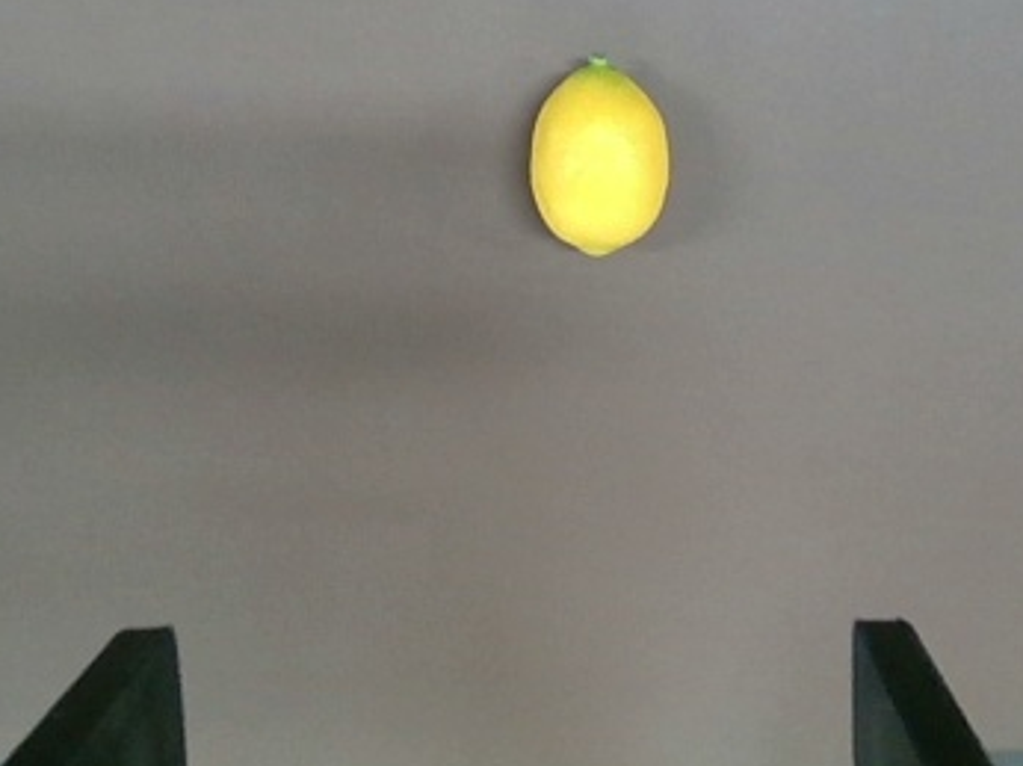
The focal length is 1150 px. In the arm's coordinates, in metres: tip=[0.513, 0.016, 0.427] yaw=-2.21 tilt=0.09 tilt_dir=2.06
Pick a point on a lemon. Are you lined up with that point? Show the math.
Lemon: pixel (598, 146)
Spot straight below the gripper: (593, 207)
Gap right in the picture ≈ 0.003 m
Gap up in the picture ≈ 0.027 m
Picture right, in the arm's axes = (cos(yaw), sin(yaw)) = (cos(-2.21), sin(-2.21)) = (-0.597, -0.803)
Picture up, in the arm's axes = (-sin(yaw), cos(yaw)) = (0.803, -0.597)
Move = gap right * picture right + gap up * picture up = 0.003 * (-0.597, -0.803) + 0.027 * (0.803, -0.597) = (0.020, -0.019) m
Target = tip + move = (0.513, 0.016) + (0.020, -0.019) = (0.533, -0.003) m
Distance to move = sqrt(0.020^2 + (-0.019)^2) = 0.028 m
Lined up (within 0.02 m)? 0.028 >= 0.02, so no
